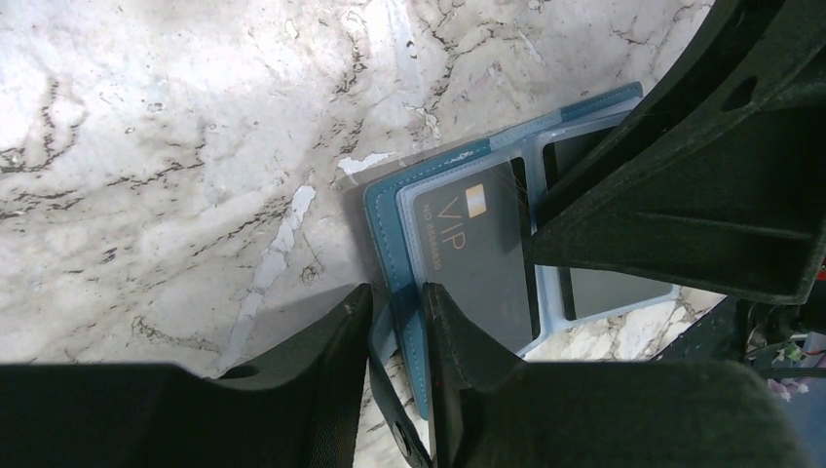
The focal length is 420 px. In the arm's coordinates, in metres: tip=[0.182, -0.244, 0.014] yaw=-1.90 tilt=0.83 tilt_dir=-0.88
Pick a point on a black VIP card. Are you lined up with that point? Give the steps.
Black VIP card: at (471, 212)
Spot straight below the gripper: (395, 291)
Gap right in the picture ≈ 0.032 m
Gap up in the picture ≈ 0.027 m
Picture right, in the arm's axes = (cos(yaw), sin(yaw)) = (cos(-1.90), sin(-1.90)) = (-0.323, -0.946)
Picture up, in the arm's axes = (-sin(yaw), cos(yaw)) = (0.946, -0.323)
Move = gap right · picture right + gap up · picture up = 0.032 · (-0.323, -0.946) + 0.027 · (0.946, -0.323) = (0.015, -0.039) m
Goal = tip + move = (0.182, -0.244) + (0.015, -0.039) = (0.197, -0.283) m
Length of the move = √(0.015² + (-0.039)²) = 0.042 m
Lined up (within 0.02 m)? 0.042 ≥ 0.02, so no
